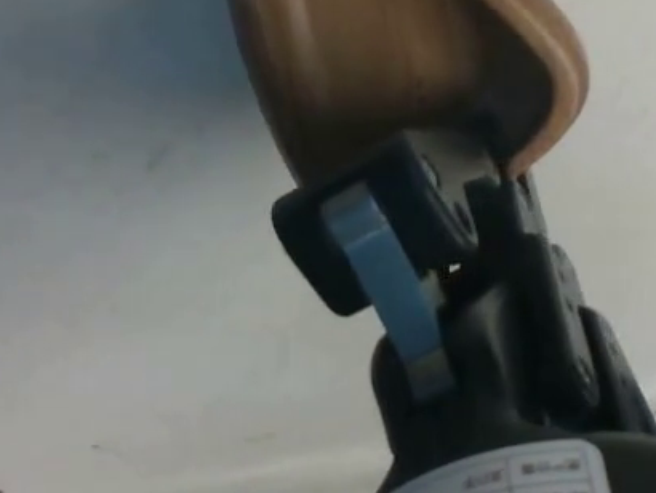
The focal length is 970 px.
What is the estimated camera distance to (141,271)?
1.100ft

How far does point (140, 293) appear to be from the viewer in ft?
1.127

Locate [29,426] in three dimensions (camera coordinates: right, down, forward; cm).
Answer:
(-11.6, 7.0, 38.1)

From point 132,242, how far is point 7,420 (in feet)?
0.333

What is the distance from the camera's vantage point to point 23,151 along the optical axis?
281 millimetres

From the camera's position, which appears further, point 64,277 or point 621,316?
point 621,316

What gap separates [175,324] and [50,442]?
0.080 meters

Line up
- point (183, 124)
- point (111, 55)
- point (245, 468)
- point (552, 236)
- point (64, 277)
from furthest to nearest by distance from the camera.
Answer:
point (245, 468)
point (552, 236)
point (64, 277)
point (183, 124)
point (111, 55)

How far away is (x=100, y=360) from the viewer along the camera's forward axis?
0.365 metres

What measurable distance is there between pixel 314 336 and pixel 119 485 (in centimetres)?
11.9

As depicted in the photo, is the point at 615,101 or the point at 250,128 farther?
the point at 615,101

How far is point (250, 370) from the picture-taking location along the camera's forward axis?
405mm

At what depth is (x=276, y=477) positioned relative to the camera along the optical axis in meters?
0.486

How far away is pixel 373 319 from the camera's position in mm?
407

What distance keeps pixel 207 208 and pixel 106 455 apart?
0.483ft

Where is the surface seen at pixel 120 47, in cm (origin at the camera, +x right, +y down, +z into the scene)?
(-5.5, -5.3, 26.7)

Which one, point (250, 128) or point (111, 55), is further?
point (250, 128)

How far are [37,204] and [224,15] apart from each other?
82mm

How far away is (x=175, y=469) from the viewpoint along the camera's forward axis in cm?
44.4

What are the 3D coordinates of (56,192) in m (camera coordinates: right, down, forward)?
(-0.081, -0.016, 0.296)

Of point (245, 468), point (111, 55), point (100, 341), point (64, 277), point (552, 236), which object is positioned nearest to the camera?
point (111, 55)

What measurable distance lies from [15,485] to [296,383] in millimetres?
125

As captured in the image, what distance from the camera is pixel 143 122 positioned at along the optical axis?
0.287 metres
